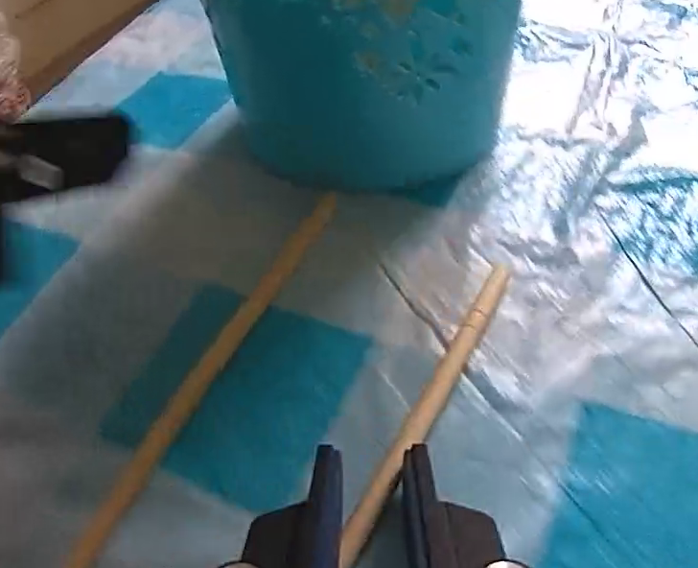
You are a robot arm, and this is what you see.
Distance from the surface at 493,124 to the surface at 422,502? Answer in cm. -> around 14.4 centimetres
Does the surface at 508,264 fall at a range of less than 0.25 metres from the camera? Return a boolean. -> true
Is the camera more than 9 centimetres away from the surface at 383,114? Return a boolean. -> true
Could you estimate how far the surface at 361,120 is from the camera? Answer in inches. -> around 6.9 inches
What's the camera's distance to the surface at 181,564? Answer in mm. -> around 115 millimetres
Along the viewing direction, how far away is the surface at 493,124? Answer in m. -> around 0.199 metres
